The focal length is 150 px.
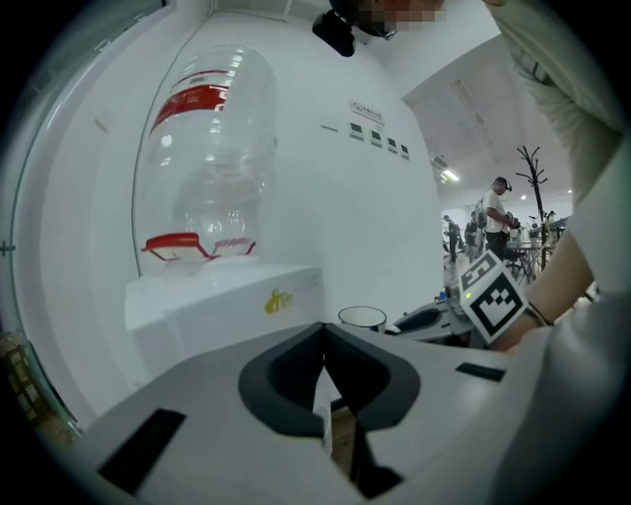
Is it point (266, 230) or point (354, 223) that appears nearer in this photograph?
point (266, 230)

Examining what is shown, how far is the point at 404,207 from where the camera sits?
2.440 feet

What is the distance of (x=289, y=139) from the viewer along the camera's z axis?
0.494 metres

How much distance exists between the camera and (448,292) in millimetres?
177

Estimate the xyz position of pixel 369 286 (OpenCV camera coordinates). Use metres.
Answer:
(0.227, 0.151, 0.623)

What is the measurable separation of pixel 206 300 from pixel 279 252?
1.256ft

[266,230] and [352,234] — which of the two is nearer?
[266,230]

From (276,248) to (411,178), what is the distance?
0.919 m

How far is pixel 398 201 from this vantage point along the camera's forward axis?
2.372 ft

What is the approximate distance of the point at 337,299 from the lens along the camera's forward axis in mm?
558

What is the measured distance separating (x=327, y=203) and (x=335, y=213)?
4.9cm

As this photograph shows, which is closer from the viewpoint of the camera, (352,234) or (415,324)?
(415,324)

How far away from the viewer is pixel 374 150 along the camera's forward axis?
67.2 centimetres

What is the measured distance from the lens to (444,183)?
12.393 ft

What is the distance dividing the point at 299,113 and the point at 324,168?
0.959ft

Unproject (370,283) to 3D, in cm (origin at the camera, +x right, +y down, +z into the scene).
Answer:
(23.2, 13.9, 62.6)

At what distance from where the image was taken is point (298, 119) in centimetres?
50.9
